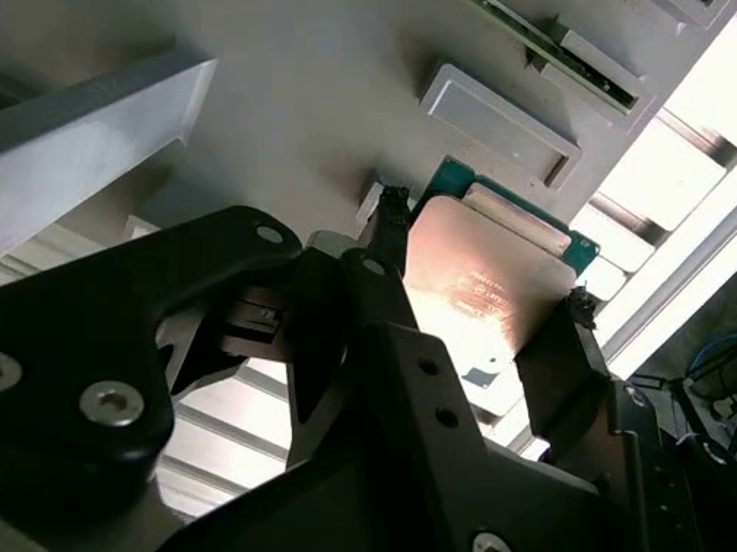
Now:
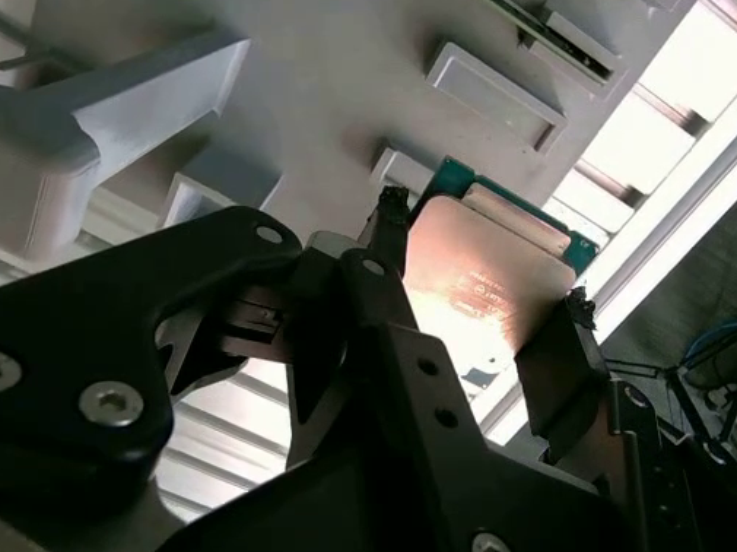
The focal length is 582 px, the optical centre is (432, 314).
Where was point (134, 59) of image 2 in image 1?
[60, 93]
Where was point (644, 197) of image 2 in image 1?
[666, 234]
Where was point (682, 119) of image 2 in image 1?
[710, 146]
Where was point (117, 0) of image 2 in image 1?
[62, 15]
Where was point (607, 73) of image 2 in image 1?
[631, 101]
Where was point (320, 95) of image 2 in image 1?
[298, 122]
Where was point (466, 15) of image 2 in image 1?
[465, 32]
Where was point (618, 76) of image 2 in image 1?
[642, 104]
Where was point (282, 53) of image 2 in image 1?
[254, 75]
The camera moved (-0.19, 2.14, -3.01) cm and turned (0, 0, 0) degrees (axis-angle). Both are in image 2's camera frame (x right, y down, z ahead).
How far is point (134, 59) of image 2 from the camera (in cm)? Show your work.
In image 1: (60, 93)
Lens distortion: small
With the camera's turn undone = (60, 93) rotated by (0, 0, 0) degrees = (60, 93)
Parallax in x = 60 - 134 = -74 px
Pixels from centre = 60 - 432 = -372 px
Depth = (focal length × move right - pixels from centre × move ahead) / parallax = (582 × (-0.19) - (-372) × (-3.01)) / (-74) = (-110.58 - 1119.72) / (-74) = -1230.3 / (-74) = 16.6 cm
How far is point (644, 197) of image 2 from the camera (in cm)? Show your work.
In image 1: (666, 234)
Lens distortion: small
With the camera's turn undone = (666, 234) rotated by (0, 0, 0) degrees = (666, 234)
Parallax in y = 234 - 197 = 37 px
Pixels from centre = 234 - 314 = -80 px
Depth = (focal length × move down - pixels from centre × move ahead) / parallax = (582 × 2.14 - (-80) × (-3.01)) / 37 = (1245.48 - 240.8) / 37 = 1004.68 / 37 = 27.2 cm
